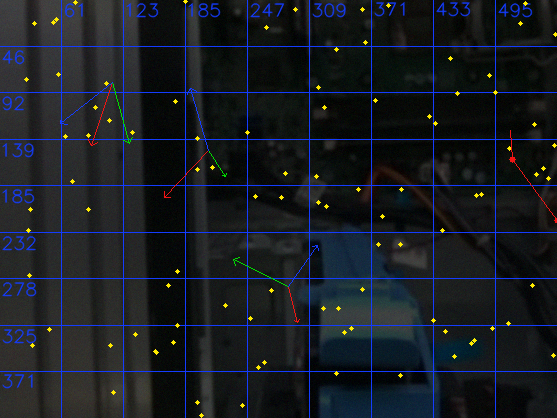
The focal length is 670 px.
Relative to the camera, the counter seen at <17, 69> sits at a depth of 473 millimetres.
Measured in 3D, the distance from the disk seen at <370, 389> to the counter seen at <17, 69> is 426 millimetres.
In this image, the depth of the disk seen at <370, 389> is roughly 121 millimetres.
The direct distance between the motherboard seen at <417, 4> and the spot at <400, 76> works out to 52 millimetres.
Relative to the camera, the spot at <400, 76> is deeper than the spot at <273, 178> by 60 millimetres.
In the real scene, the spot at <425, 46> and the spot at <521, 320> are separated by 205 millimetres, point to point.
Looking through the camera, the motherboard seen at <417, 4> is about 448 millimetres away.
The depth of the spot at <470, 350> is 306 millimetres.
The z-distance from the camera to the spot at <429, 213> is 411 millimetres.
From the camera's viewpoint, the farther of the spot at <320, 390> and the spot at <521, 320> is the spot at <521, 320>.
